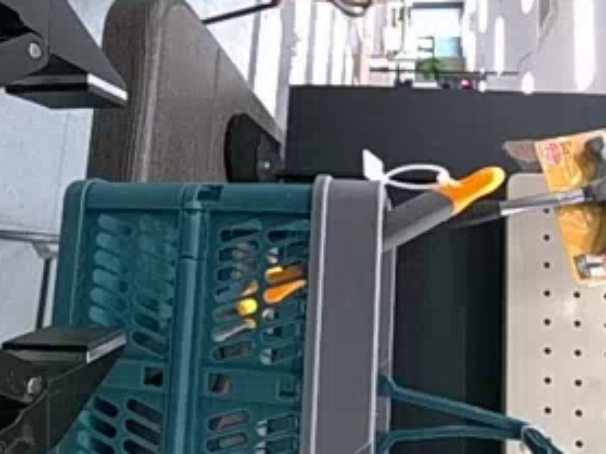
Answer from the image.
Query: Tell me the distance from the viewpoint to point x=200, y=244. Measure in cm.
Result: Looks like 24.6 centimeters.
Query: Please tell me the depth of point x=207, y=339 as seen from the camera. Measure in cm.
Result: Point x=207, y=339 sits about 25.1 centimeters away.
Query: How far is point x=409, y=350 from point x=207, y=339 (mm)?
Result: Roughly 347 millimeters in a straight line.
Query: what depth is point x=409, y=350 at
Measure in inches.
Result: Roughly 21.3 inches.
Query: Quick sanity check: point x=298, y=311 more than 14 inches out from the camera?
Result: No.
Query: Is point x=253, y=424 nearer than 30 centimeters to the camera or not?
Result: Yes.
